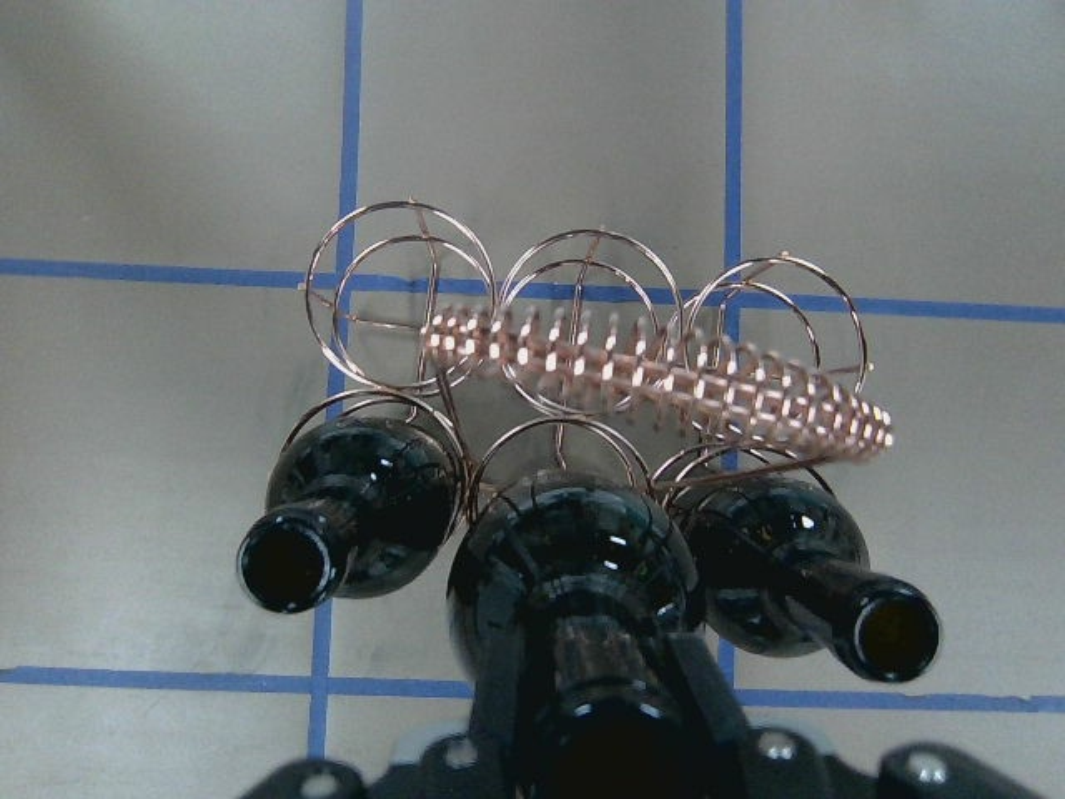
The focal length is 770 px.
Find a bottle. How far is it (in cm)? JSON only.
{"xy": [363, 490], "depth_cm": 26.3}
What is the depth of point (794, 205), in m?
0.47
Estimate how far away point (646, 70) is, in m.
0.48
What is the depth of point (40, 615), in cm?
44.2
